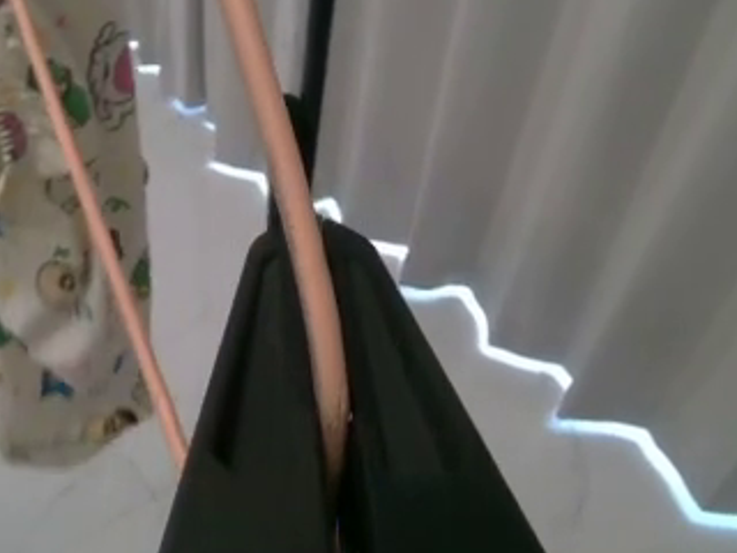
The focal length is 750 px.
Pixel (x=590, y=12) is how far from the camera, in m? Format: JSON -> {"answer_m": 1.09}
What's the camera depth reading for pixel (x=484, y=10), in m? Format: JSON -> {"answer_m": 1.20}
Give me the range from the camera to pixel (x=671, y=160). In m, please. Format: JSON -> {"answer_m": 1.12}
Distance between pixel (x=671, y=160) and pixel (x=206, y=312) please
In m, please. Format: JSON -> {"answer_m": 0.86}
